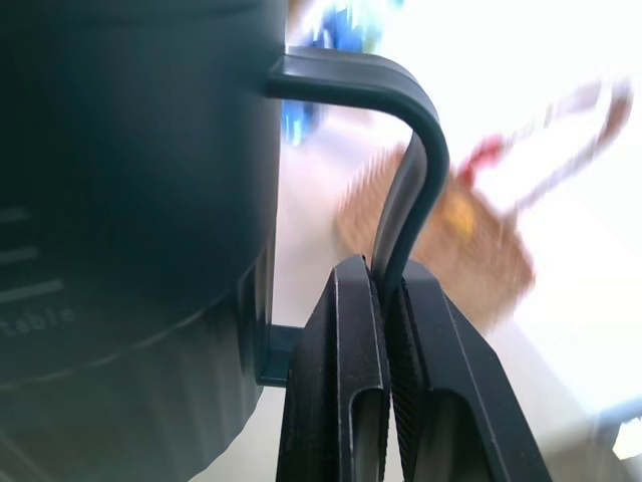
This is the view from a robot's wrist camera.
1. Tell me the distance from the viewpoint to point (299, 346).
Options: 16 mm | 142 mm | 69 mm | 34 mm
69 mm
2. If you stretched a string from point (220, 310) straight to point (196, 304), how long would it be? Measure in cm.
0.6 cm
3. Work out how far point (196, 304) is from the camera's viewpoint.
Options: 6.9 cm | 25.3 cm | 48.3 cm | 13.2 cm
6.9 cm
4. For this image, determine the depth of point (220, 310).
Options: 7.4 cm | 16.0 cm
7.4 cm
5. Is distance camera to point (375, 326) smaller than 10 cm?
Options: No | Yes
Yes
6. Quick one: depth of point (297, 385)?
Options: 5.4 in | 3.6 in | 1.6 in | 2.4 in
2.4 in
